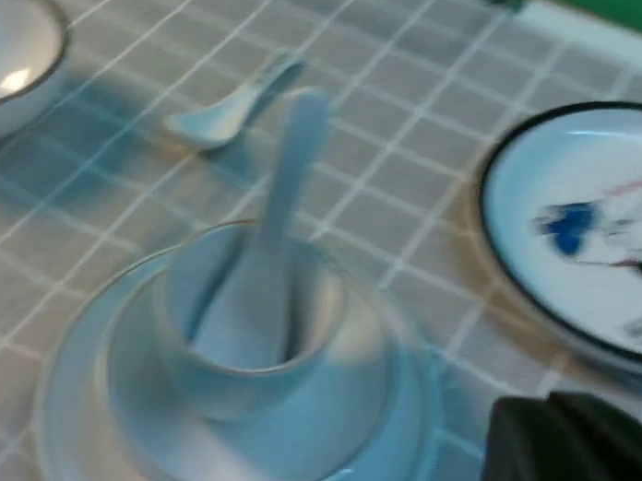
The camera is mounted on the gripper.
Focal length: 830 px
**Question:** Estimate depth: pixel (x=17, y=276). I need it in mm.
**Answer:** 430

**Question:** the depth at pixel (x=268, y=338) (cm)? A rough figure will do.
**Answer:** 34

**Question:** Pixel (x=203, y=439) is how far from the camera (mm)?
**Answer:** 361

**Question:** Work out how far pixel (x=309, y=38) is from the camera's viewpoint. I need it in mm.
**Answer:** 572

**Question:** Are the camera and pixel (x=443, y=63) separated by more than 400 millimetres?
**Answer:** yes

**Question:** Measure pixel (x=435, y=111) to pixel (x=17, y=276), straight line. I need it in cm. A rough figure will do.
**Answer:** 28

